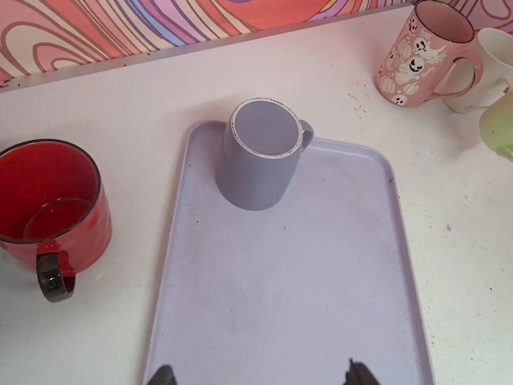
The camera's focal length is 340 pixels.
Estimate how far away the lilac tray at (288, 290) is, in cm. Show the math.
Actual size ~ 28.0 cm
Opposite edges: (152, 337), (414, 286)
Apparent size = sqrt((414 - 152)**2 + (337 - 286)**2) = 267 px
Distance from the camera = focal length * actual size / apparent size = 340 * 28.0 / 267 = 35.7 cm
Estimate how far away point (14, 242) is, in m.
0.245
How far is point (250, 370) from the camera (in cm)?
31.3
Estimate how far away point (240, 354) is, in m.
0.317
